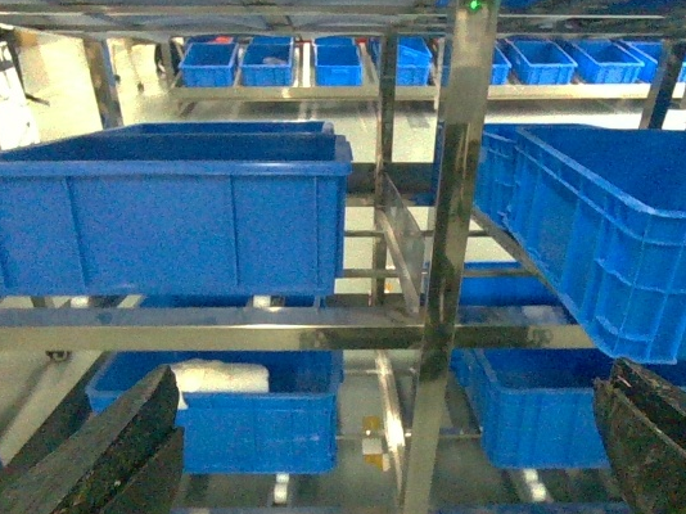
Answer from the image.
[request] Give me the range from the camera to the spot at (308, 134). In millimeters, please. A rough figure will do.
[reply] 892 millimetres
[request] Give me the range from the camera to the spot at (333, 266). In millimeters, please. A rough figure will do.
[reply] 642 millimetres
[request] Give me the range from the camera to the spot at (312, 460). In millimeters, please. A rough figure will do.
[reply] 919 millimetres
